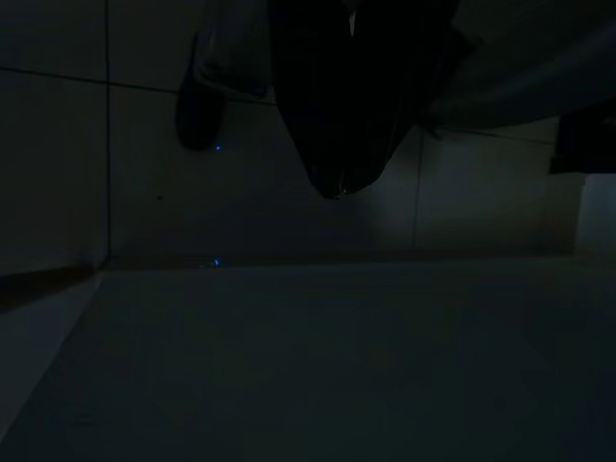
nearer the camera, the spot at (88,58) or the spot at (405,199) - the spot at (88,58)
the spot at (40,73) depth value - 54.1 centimetres
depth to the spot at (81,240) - 58.9 centimetres
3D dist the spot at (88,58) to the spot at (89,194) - 20.0 centimetres
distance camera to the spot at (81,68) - 55.2 centimetres
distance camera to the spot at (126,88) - 57.4 centimetres
